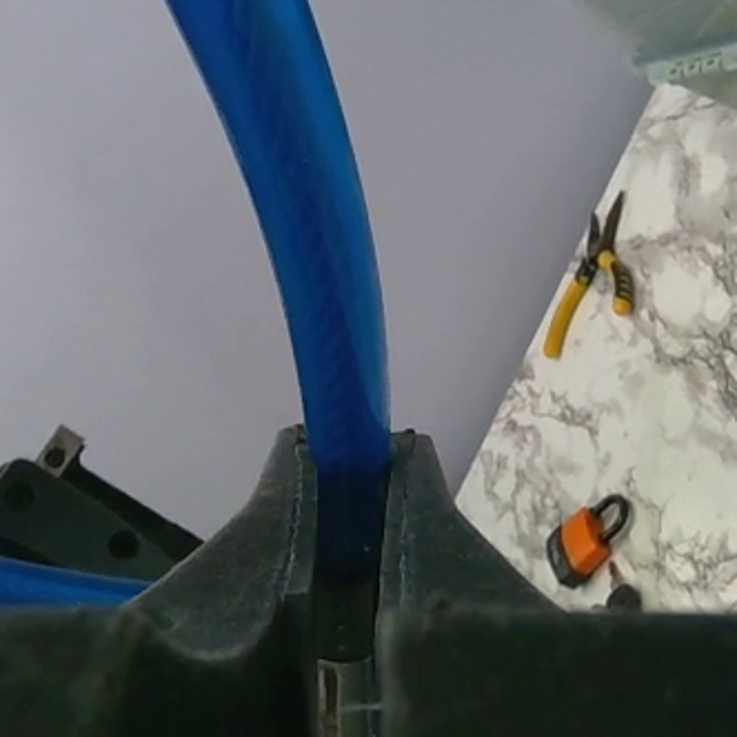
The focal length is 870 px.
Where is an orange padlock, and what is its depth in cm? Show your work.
Position in the image: (580, 544)
Edges: (555, 571), (625, 500)
Size in pixels = sqrt((625 - 555)^2 + (571 - 500)^2) = 100 px
Physical size ≈ 7.2 cm
Depth = focal length * physical size / size in pixels = 870 * 7.2 / 100 = 62.6 cm
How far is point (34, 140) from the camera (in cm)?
76.2
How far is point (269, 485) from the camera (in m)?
0.12
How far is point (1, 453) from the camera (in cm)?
81.6
